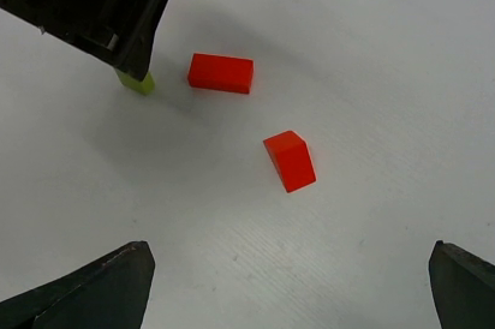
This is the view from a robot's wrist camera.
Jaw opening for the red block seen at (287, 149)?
Edge to edge, the red block seen at (287, 149) spans 27 mm.
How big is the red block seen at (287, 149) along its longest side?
The longest measurement of the red block seen at (287, 149) is around 43 mm.
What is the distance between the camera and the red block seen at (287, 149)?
Measured from the camera, the red block seen at (287, 149) is 348 mm away.
